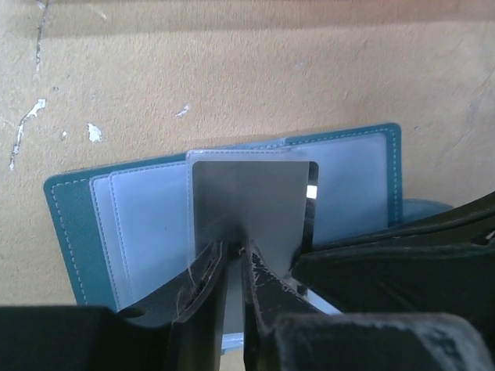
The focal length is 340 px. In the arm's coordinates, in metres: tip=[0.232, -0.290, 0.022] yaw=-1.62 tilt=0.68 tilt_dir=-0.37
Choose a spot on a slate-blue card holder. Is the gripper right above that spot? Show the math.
Slate-blue card holder: at (70, 227)
Going straight down, the gripper lands at: (228, 239)
Error right in the picture: about -0.068 m
Error up in the picture: about 0.011 m
Picture right, in the arm's axes = (cos(yaw), sin(yaw)) = (cos(-1.62), sin(-1.62)) = (-0.049, -0.999)
Picture up, in the arm's axes = (-sin(yaw), cos(yaw)) = (0.999, -0.049)
Move = error right * picture right + error up * picture up = -0.068 * (-0.049, -0.999) + 0.011 * (0.999, -0.049) = (0.014, 0.067) m
New position = tip + move = (0.232, -0.290) + (0.014, 0.067) = (0.246, -0.223) m
Distance to move = sqrt(0.014^2 + 0.067^2) = 0.068 m
Lined up (within 0.02 m)? 0.068 >= 0.02, so no
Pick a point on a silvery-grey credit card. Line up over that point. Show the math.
Silvery-grey credit card: at (250, 196)
Going straight down, the gripper lands at: (228, 239)
Error right in the picture: about 0.009 m
Error up in the picture: about 0.021 m
Picture right, in the arm's axes = (cos(yaw), sin(yaw)) = (cos(-1.62), sin(-1.62)) = (-0.049, -0.999)
Picture up, in the arm's axes = (-sin(yaw), cos(yaw)) = (0.999, -0.049)
Move = error right * picture right + error up * picture up = 0.009 * (-0.049, -0.999) + 0.021 * (0.999, -0.049) = (0.021, -0.010) m
New position = tip + move = (0.232, -0.290) + (0.021, -0.010) = (0.253, -0.300) m
Distance to move = sqrt(0.021^2 + (-0.010)^2) = 0.023 m
Lined up before the move (within 0.02 m)? 0.023 >= 0.02, so no
